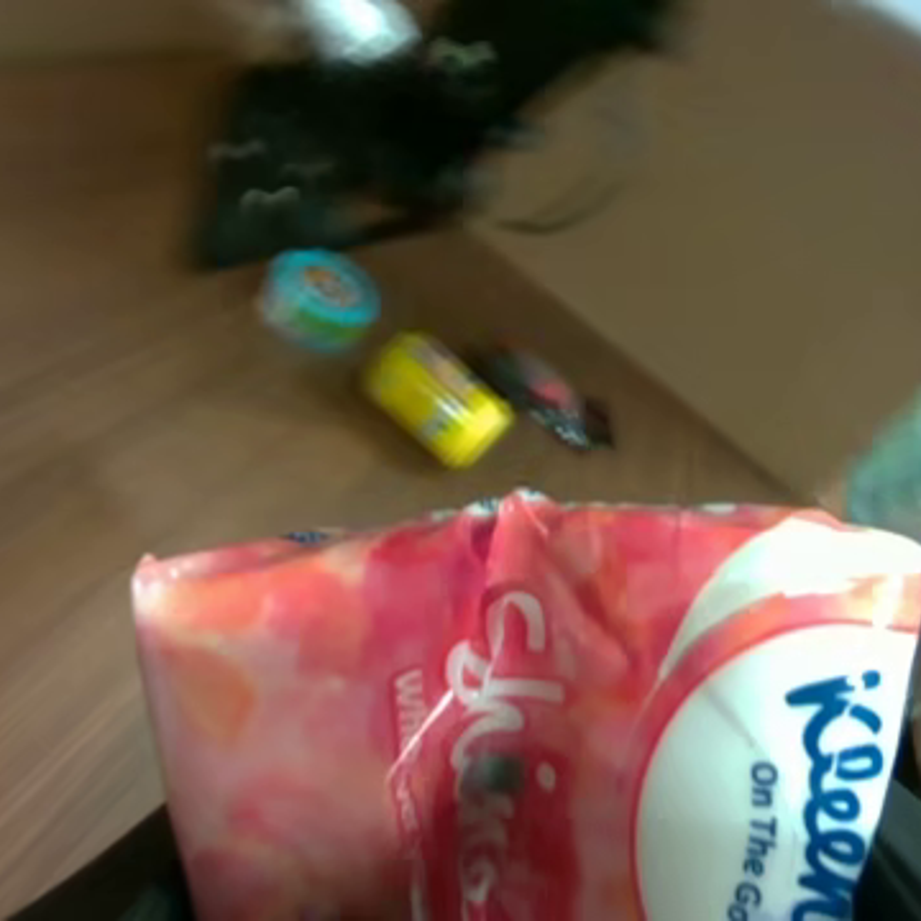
- the yellow container @ 428,392 - width: 2.3 inches.
- length estimate for the yellow container @ 428,392: 3.8 inches.
- d(the yellow container @ 428,392, the teal-lidded can @ 321,298): 4.1 inches.
